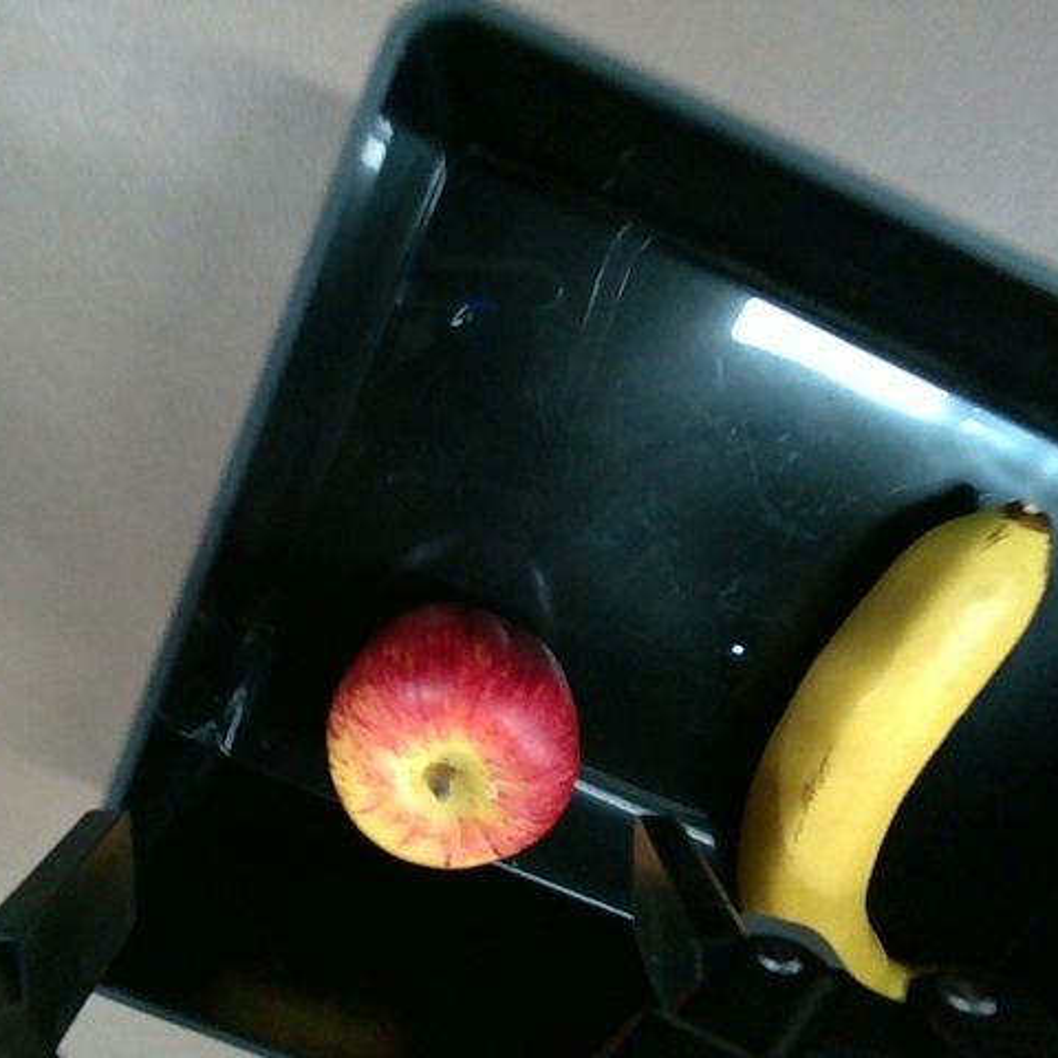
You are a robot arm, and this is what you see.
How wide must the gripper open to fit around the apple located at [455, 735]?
7.0 cm
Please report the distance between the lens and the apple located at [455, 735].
22.8 cm
